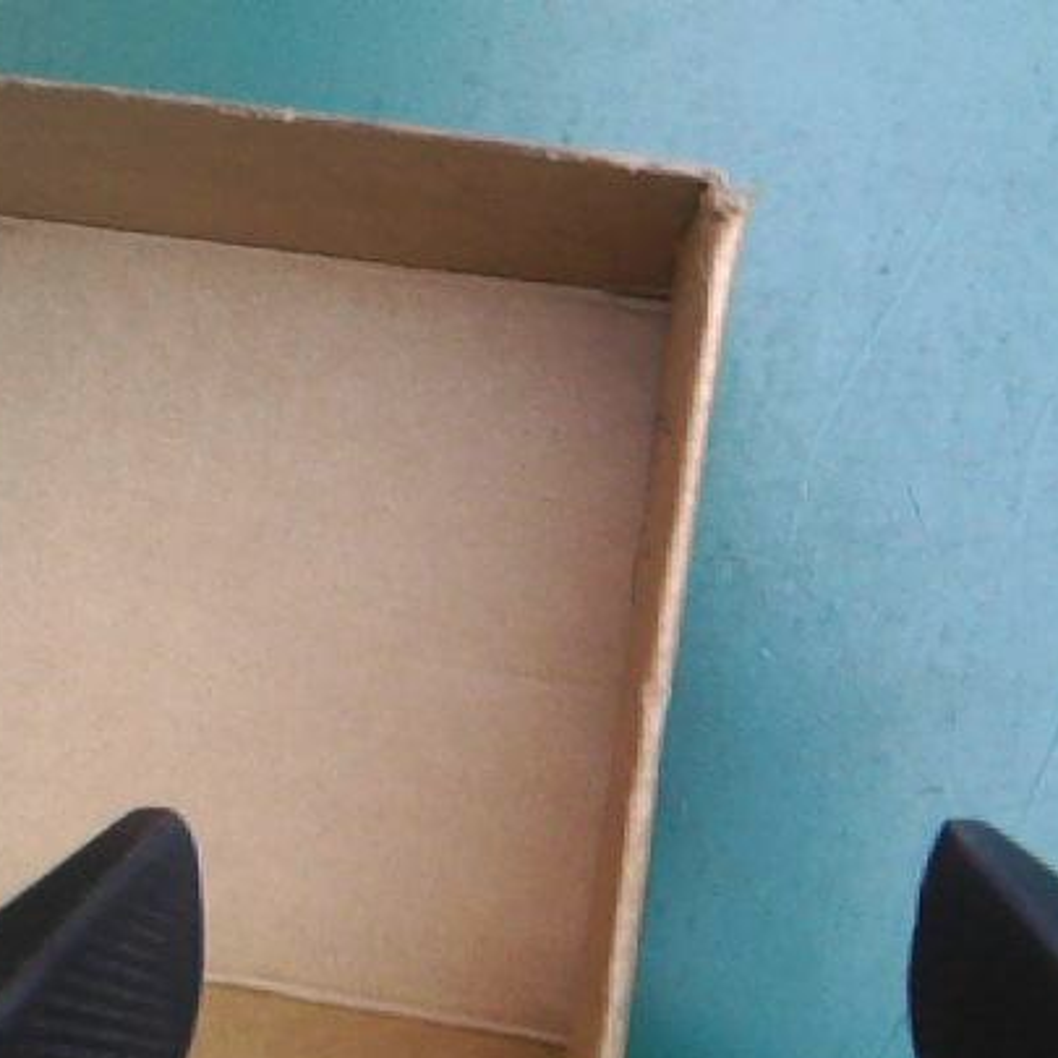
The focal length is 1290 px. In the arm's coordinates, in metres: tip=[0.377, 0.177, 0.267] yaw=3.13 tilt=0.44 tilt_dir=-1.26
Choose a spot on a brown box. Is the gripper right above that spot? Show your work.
Brown box: at (223, 463)
Going straight down, the gripper lands at: (659, 749)
Gap right in the picture ≈ -0.105 m
Gap up in the picture ≈ 0.066 m
Picture right, in the arm's axes = (cos(yaw), sin(yaw)) = (cos(3.13), sin(3.13)) = (-1.000, 0.012)
Picture up, in the arm's axes = (-sin(yaw), cos(yaw)) = (-0.012, -1.000)
Move = gap right × picture right + gap up × picture up = -0.105 × (-1.000, 0.012) + 0.066 × (-0.012, -1.000) = (0.104, -0.067) m
Goal = tip + move = (0.377, 0.177) + (0.104, -0.067) = (0.481, 0.110) m
Distance to move = √(0.104² + (-0.067)²) = 0.124 m
Lined up (within 0.02 m)? 0.124 ≥ 0.02, so no
